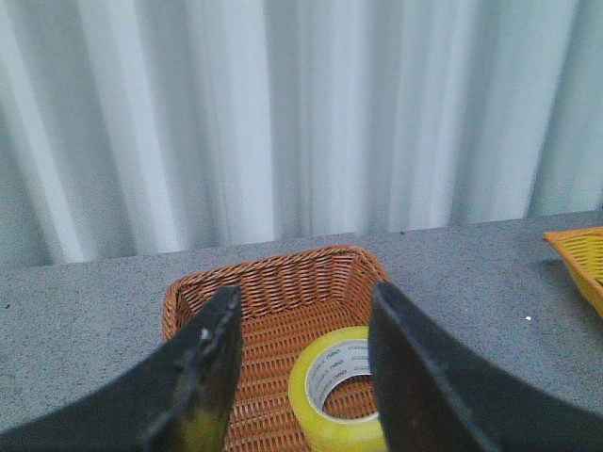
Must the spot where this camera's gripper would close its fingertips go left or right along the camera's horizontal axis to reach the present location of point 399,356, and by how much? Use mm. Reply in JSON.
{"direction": "right", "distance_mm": 19}

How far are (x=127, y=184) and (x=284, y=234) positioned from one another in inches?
9.49

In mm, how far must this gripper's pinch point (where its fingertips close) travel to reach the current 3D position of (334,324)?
421

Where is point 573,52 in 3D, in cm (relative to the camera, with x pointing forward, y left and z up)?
(65.3, -37.8, 21.6)

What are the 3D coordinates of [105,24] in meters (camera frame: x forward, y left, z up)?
(0.556, 0.232, 0.216)

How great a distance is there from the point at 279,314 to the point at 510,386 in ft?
1.591

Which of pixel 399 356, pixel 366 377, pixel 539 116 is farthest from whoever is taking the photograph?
pixel 539 116

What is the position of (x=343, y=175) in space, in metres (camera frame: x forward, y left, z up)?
(0.688, -0.061, 0.047)

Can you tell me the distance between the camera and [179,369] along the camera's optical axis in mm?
73

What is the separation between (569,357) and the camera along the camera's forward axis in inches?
19.39

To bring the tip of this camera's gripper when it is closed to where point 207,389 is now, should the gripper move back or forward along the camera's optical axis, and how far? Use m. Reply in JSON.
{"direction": "back", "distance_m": 0.034}

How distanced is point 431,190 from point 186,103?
15.10 inches

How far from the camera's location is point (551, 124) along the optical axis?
2.287ft

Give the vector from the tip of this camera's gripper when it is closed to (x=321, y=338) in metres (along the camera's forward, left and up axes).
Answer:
(0.306, -0.018, -0.086)

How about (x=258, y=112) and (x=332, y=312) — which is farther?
(x=258, y=112)

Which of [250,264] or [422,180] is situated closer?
[250,264]

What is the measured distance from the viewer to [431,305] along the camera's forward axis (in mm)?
569

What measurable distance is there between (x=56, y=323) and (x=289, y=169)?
0.357 m

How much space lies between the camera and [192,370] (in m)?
0.073

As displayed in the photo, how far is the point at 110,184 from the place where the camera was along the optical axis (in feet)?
2.194

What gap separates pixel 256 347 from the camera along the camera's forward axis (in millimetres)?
496

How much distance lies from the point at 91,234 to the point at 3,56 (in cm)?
25.5

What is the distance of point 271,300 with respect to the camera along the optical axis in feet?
1.776

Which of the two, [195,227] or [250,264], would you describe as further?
[195,227]

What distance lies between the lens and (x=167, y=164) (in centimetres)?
63.1

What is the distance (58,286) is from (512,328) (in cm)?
56.7

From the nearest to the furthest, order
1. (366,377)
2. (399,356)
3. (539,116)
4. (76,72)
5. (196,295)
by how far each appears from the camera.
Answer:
(399,356)
(366,377)
(196,295)
(76,72)
(539,116)
